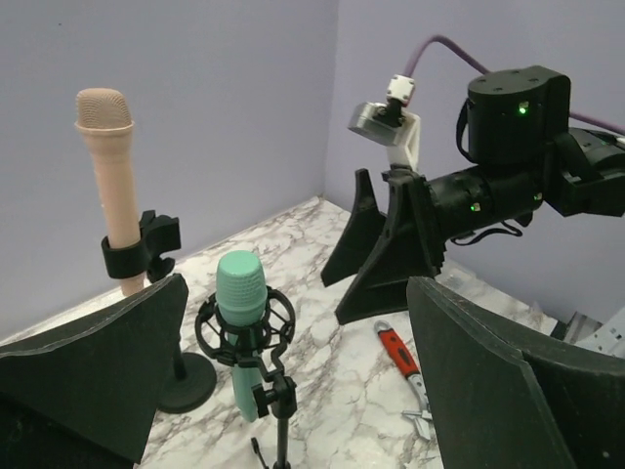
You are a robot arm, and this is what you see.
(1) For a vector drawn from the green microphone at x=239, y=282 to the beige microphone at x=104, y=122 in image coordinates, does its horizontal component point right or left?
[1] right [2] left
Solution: [2]
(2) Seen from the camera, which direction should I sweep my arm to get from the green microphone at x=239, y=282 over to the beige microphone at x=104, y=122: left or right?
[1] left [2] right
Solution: [1]
